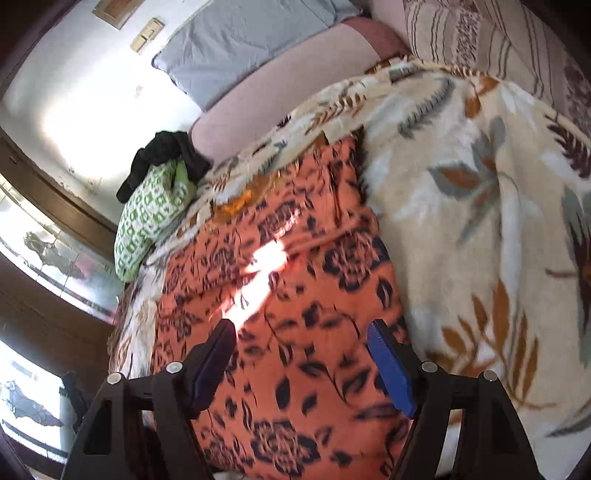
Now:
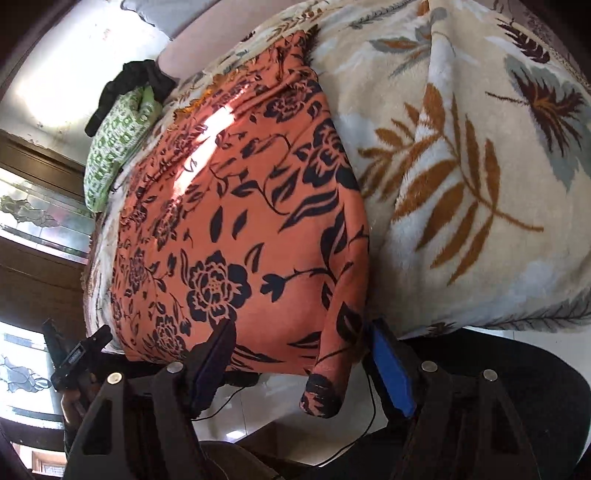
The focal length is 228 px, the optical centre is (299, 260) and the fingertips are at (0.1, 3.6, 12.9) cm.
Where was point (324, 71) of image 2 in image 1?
[383, 213]
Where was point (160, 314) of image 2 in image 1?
[216, 441]
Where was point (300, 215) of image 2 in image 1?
[371, 416]
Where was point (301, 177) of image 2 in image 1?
[373, 378]
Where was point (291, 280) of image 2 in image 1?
[357, 458]
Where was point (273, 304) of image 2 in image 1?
[340, 470]
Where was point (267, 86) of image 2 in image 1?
[325, 230]
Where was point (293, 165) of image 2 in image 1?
[363, 360]
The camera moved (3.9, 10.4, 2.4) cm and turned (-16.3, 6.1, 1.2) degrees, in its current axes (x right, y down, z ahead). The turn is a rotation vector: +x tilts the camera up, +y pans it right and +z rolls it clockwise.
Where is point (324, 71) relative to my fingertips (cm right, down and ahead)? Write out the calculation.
Same point in image 1: (383, 213)
Lens distortion: too large to triangulate
Estimated depth ≈ 19.8 cm
Right of the camera ≈ 2.8 cm
Down from the camera ≈ -22.2 cm
From the fingertips = (right, down, depth) - fingertips = (2.8, -22.2, 19.8) - (0.1, 3.6, 12.9) = (2.7, -25.8, 6.9) cm
Would the fingertips close on that exact spot? no
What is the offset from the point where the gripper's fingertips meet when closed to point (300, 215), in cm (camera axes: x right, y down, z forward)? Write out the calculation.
Same point in image 1: (371, 416)
Lens distortion: too large to triangulate
Estimated depth ≈ 15.0 cm
Right of the camera = (x - centre x) * depth / focal length = (300 - 299) * 15.0 / 228 = 0.1 cm
Down from the camera = (y - centre y) * depth / focal length = (215 - 260) * 15.0 / 228 = -3.0 cm
From the fingertips = (right, down, depth) - fingertips = (0.1, -3.0, 15.0) - (0.1, 3.6, 12.9) = (0.0, -6.6, 2.1) cm
Would the fingertips close on that exact spot? no
